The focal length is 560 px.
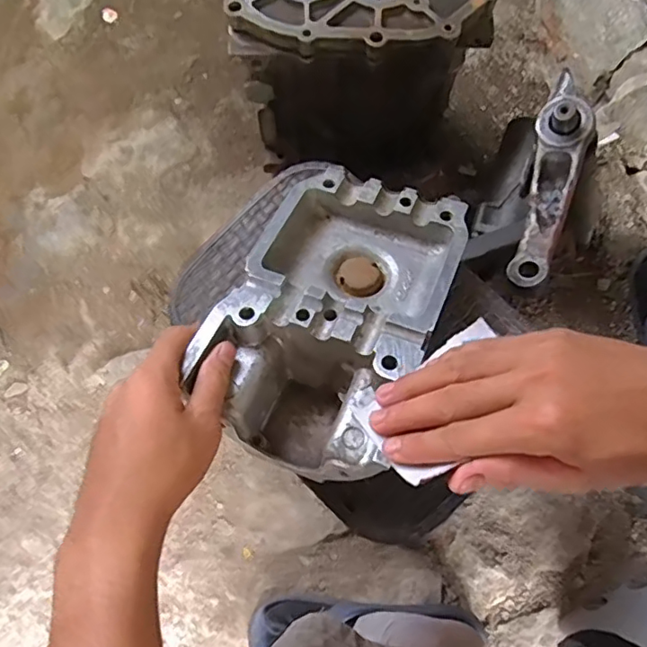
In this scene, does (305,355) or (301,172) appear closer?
(305,355)

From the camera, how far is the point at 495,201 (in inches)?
26.14

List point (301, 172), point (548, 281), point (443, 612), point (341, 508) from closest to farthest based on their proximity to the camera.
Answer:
point (341, 508), point (301, 172), point (443, 612), point (548, 281)

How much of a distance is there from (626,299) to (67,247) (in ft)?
2.43

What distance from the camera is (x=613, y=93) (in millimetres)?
759

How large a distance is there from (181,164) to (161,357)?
546 mm

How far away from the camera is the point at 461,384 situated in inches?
11.11

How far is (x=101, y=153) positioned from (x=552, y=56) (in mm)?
651

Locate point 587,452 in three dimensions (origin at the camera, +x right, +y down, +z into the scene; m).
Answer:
(0.118, 0.058, 0.251)

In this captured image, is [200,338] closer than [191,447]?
No

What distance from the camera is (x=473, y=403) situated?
0.28m

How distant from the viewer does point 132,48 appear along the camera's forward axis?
84.4cm

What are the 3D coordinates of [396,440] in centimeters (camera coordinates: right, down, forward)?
(3.9, 6.2, 29.8)

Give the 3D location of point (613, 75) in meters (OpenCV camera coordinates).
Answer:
(0.396, -0.338, 0.765)

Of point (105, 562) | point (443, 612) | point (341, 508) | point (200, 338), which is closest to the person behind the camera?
point (105, 562)

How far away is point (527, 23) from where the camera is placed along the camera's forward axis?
0.79 m

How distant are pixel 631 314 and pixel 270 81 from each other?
1.701 ft

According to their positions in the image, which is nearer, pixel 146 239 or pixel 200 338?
pixel 200 338

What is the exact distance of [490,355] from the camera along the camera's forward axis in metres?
0.29

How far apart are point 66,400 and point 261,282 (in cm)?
48.1

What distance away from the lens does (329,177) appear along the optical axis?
1.408ft

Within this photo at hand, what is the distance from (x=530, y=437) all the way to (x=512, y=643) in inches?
18.56

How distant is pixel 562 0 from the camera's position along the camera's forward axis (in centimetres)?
77.7
